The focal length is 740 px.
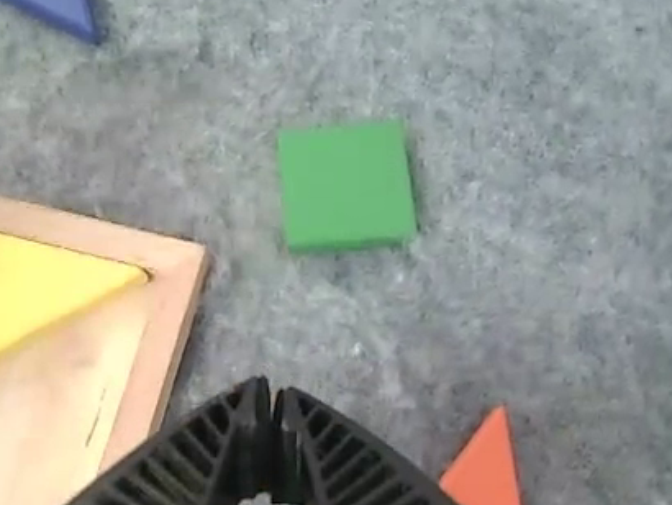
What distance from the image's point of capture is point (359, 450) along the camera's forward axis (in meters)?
0.11

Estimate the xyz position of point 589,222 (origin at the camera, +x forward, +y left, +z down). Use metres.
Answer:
(0.214, -0.073, -0.009)

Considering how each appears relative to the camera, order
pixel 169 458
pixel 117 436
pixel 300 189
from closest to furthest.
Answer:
pixel 169 458 < pixel 117 436 < pixel 300 189

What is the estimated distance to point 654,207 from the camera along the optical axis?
216 mm

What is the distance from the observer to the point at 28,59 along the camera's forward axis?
0.23 meters

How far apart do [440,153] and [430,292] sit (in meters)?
0.04

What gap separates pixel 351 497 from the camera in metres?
0.10

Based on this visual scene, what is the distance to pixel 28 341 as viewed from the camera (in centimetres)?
19.5

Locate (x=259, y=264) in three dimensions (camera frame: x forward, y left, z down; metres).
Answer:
(0.209, 0.022, 0.003)

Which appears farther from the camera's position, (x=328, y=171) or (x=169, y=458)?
(x=328, y=171)

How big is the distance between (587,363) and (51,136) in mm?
168

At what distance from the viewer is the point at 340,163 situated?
0.689 feet

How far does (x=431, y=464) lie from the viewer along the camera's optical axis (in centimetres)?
19.0

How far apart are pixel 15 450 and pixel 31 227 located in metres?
0.06

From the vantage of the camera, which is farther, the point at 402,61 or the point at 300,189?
the point at 402,61

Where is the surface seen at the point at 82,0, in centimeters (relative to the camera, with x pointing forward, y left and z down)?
(23.0, 7.8, -7.7)

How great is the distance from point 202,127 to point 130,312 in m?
0.06

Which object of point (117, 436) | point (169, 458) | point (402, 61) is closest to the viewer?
point (169, 458)

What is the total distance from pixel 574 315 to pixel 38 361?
5.76 inches

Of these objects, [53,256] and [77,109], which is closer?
[53,256]

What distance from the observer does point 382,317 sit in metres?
0.20

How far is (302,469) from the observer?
112mm

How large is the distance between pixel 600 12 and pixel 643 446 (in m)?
0.14
